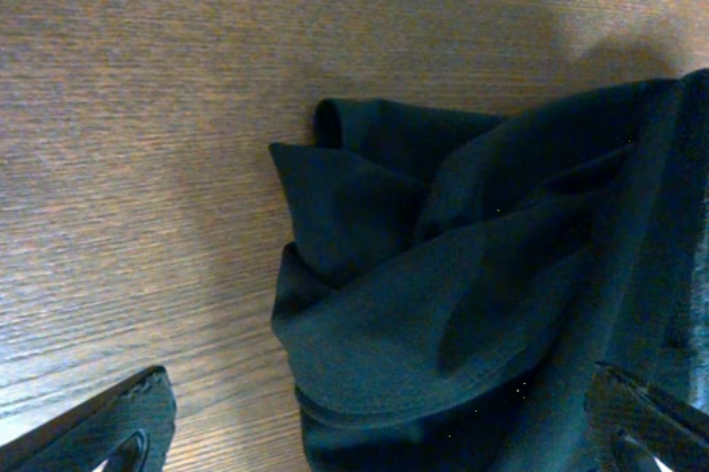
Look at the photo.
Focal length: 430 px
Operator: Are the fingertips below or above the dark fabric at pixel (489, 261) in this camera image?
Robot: Below.
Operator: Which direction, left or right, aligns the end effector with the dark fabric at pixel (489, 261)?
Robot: Right.
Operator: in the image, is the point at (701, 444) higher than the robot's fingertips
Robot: No.
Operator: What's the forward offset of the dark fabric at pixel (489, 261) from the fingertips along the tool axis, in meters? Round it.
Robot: 0.05 m.
